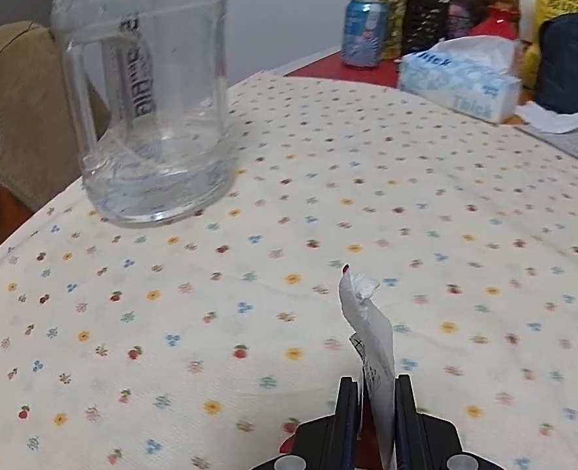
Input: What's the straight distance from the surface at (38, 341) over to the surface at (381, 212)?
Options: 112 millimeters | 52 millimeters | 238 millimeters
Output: 238 millimeters
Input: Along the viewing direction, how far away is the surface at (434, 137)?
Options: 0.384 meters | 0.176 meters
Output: 0.384 meters
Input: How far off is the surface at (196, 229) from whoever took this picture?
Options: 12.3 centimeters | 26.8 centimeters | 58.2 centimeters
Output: 26.8 centimeters
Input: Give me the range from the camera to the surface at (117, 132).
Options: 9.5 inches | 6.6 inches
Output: 9.5 inches
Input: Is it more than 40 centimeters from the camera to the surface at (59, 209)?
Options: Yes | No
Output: No
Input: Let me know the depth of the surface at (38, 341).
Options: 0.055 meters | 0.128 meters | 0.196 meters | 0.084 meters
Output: 0.196 meters
